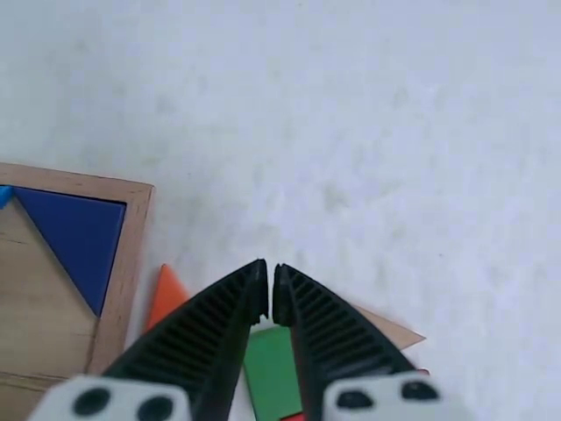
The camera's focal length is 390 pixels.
<question>Work out how far point (390,84) is from the camera's viewpoint. Use centimeters. No need to be exact.</question>
<answer>About 20 cm.</answer>
<question>the depth at point (153,222) in centimeters? No need to be exact.</question>
<answer>About 18 cm.</answer>
<question>Point (392,40) and point (204,319): which one is nearer to the camera?</question>
<answer>Point (204,319).</answer>
<question>How far is point (336,221) from where the picture was taken in centimeters? No need to be exact.</question>
<answer>About 18 cm.</answer>
<question>In this picture, how far from the camera is point (244,64) in centimeters? No need to be exact.</question>
<answer>About 19 cm.</answer>
<question>What is the depth value of point (145,126) in centimeters? No need to be exact.</question>
<answer>About 18 cm.</answer>
